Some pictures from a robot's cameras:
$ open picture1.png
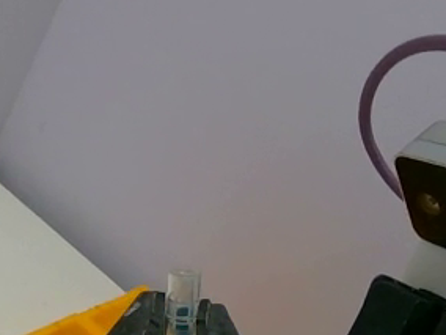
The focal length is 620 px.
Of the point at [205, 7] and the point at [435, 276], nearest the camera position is the point at [435, 276].
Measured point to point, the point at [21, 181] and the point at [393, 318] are 85.4 centimeters apart.
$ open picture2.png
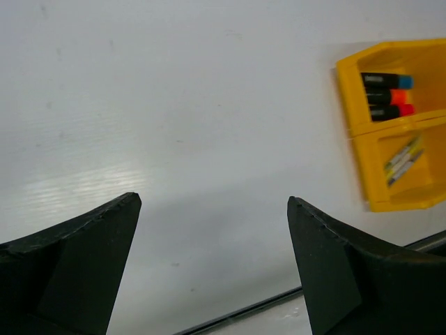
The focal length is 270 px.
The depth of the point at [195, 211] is 36.5 centimeters.
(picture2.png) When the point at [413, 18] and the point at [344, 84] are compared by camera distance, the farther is the point at [413, 18].
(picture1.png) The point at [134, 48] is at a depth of 88.1 centimeters.
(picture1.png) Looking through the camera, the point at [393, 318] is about 20.4 centimeters away.
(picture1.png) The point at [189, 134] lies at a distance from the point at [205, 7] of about 16.6 centimeters.
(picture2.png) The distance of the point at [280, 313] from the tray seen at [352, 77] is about 36.2 centimeters.
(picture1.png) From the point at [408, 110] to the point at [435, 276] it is 55.0 centimeters.
